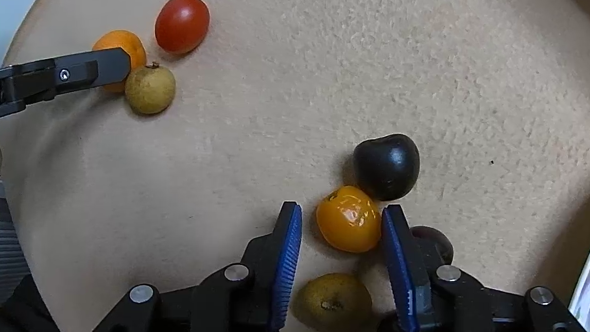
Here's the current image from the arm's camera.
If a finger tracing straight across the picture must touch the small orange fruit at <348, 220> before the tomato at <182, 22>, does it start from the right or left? Right
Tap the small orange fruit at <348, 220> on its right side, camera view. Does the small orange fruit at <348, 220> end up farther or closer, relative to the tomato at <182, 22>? Closer
